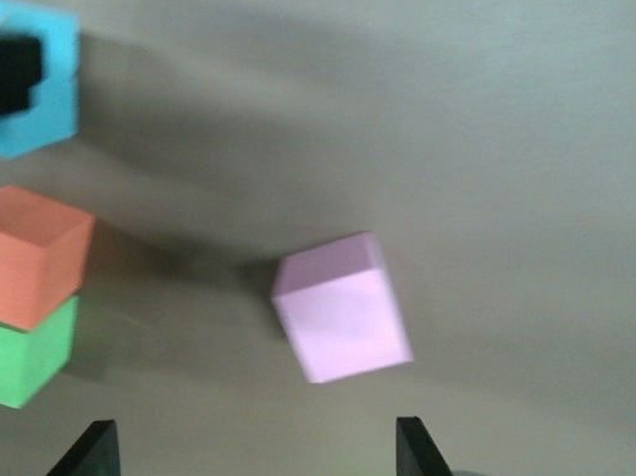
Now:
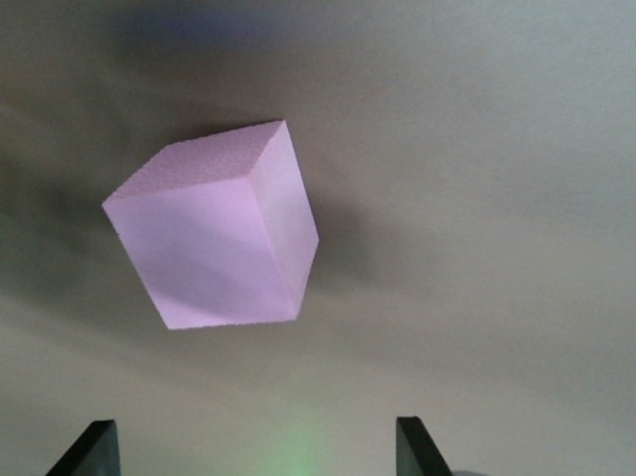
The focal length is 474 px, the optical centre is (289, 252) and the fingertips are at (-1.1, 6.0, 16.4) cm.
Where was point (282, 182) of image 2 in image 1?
[379, 271]
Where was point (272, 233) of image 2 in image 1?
[389, 304]
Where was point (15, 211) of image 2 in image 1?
[158, 322]
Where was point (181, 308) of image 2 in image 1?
[327, 365]
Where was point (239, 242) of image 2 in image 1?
[368, 312]
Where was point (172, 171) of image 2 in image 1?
[311, 272]
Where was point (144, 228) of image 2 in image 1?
[303, 311]
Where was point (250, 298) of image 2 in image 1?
[376, 351]
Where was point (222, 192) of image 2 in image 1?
[357, 280]
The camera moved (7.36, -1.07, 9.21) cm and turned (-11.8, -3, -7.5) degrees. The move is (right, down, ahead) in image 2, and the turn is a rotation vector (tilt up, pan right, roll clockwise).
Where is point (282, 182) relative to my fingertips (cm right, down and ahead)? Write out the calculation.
Match in image 1: (379, 271)
Lens distortion: small
With the camera's turn undone = (379, 271) rotated by (11.8, 3, 7.5) degrees = (409, 186)
Parallax in x = 409 - 282 = 127 px
Pixels from centre = 409 - 289 = 120 px
Depth = (focal length * move right - pixels from centre * move ahead) / parallax = (474 * 7.36 - 120 * 9.21) / 127 = (3488.64 - 1105.2) / 127 = 2383.44 / 127 = 18.8 cm
Right of the camera = (x - centre x) * depth / focal length = (282 - 289) * 18.8 / 474 = -0.3 cm
Down from the camera = (y - centre y) * depth / focal length = (182 - 252) * 18.8 / 474 = -2.8 cm
Offset = (right, down, depth) - fingertips = (-0.3, -2.8, 18.8) - (-1.1, 6.0, 16.4) = (0.8, -8.8, 2.4) cm
Would the fingertips close on that exact spot? no
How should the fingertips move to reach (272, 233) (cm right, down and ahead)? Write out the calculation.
Match in image 1: (389, 304)
Lens distortion: small
With the camera's turn undone = (389, 304) rotated by (11.8, 3, 7.5) degrees = (413, 221)
Parallax in x = 413 - 272 = 141 px
Pixels from centre = 413 - 289 = 124 px
Depth = (focal length * move right - pixels from centre * move ahead) / parallax = (474 * 7.36 - 124 * 9.21) / 141 = (3488.64 - 1142.04) / 141 = 2346.6 / 141 = 16.6 cm
Right of the camera = (x - centre x) * depth / focal length = (272 - 289) * 16.6 / 474 = -0.6 cm
Down from the camera = (y - centre y) * depth / focal length = (233 - 252) * 16.6 / 474 = -0.7 cm
Offset = (right, down, depth) - fingertips = (-0.6, -0.7, 16.6) - (-1.1, 6.0, 16.4) = (0.5, -6.7, 0.2) cm
Would the fingertips close on that exact spot? no
